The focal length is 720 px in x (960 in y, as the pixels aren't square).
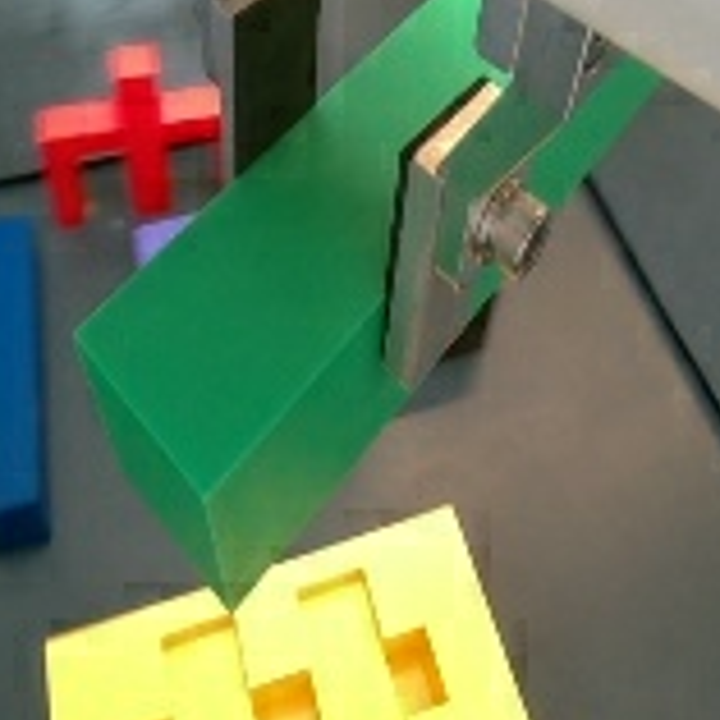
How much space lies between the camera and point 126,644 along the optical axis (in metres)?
0.357

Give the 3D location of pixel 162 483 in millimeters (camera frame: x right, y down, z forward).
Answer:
(-40, 19, 141)

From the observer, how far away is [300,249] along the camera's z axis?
150 millimetres

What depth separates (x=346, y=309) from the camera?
0.143 meters

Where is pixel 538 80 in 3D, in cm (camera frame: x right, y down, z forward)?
(2.7, -3.2, 11.5)

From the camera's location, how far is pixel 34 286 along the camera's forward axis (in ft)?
1.660

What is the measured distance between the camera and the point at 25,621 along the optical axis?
1.352 ft

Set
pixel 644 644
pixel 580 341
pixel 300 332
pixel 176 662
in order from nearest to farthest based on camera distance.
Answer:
pixel 300 332 → pixel 176 662 → pixel 644 644 → pixel 580 341

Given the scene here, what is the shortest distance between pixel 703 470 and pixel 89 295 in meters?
0.455

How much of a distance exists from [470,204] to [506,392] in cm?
41.9

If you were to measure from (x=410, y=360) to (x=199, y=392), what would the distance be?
41mm

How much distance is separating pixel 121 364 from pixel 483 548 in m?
0.365

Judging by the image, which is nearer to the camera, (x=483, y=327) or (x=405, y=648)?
(x=405, y=648)

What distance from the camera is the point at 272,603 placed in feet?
1.235

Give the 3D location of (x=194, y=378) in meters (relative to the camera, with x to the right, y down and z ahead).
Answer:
(-0.031, 0.003, 0.134)

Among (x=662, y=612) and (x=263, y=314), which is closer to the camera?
(x=263, y=314)

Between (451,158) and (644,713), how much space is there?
380 millimetres

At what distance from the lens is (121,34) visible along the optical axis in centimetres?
60.9

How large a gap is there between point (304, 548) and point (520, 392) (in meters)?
0.184

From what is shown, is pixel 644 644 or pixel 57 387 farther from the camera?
pixel 57 387

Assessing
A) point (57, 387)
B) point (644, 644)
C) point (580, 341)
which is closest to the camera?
point (644, 644)

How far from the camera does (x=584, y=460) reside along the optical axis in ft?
1.658

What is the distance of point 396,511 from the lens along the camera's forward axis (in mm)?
473
